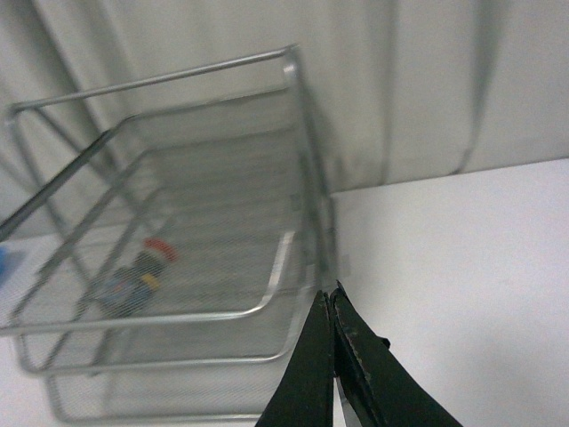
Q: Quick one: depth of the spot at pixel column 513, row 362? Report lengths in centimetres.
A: The spot at pixel column 513, row 362 sits about 30 centimetres away.
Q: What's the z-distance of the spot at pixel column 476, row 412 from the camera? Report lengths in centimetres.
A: Maybe 28 centimetres.
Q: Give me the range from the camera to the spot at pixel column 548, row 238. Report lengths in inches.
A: About 15 inches from the camera.
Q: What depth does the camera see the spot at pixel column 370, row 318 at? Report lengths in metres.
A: It's about 0.36 metres away.
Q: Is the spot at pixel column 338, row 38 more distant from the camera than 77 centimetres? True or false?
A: False.
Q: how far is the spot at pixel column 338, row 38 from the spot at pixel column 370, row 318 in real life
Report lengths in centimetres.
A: Approximately 31 centimetres.
